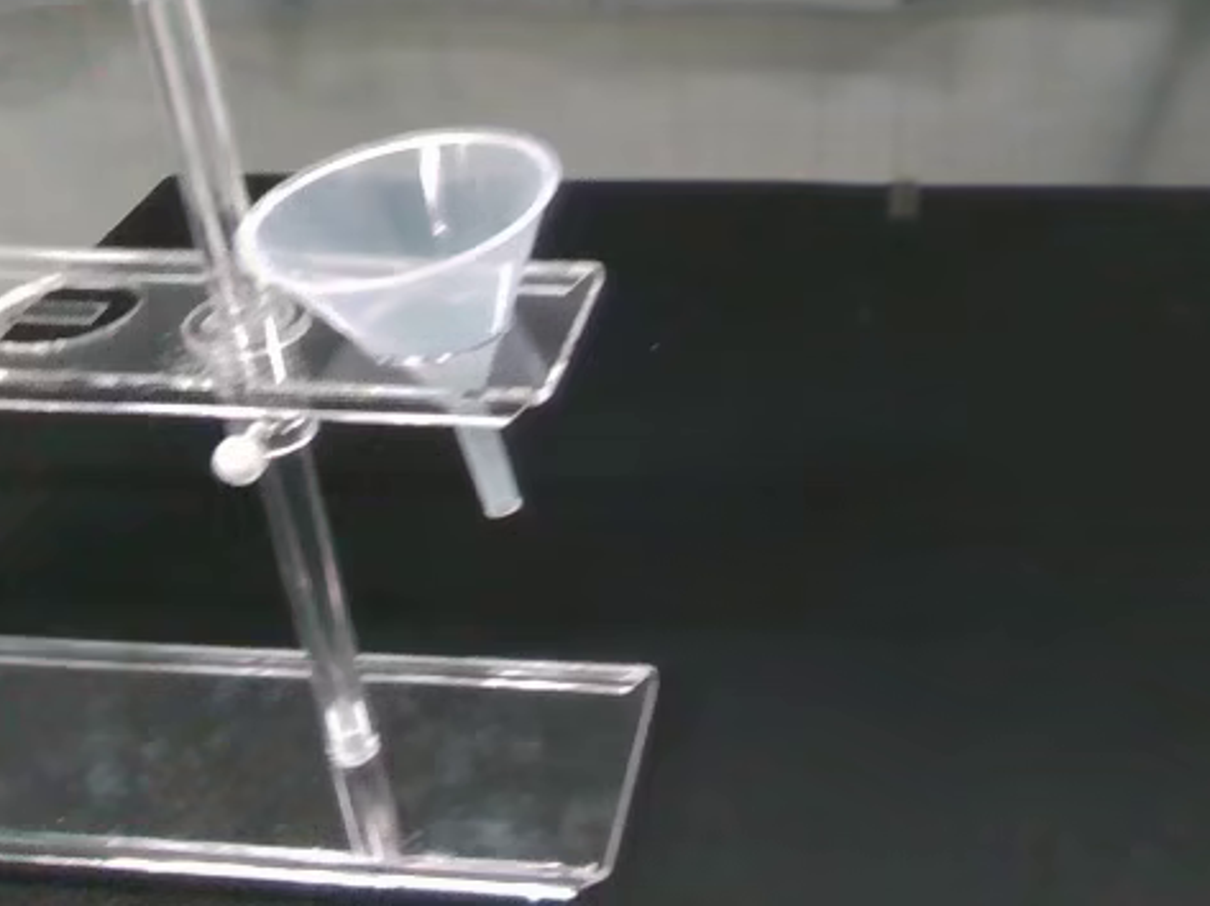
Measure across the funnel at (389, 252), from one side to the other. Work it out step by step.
Physical size ≈ 6.9 cm
Opposite edges: (346, 336), (453, 132)
Size in pixels = √((453 − 346)² + (336 − 132)²) = 230 px
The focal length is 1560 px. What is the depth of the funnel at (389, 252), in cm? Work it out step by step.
Depth = focal length × physical size / size in pixels = 1560 × 6.9 / 230 = 46.8 cm
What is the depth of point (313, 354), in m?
0.435
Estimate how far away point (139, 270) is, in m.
0.463
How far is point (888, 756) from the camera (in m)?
0.551
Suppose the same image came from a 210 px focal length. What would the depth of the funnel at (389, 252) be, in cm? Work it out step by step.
Depth = focal length × physical size / size in pixels = 210 × 6.9 / 230 = 6.3 cm
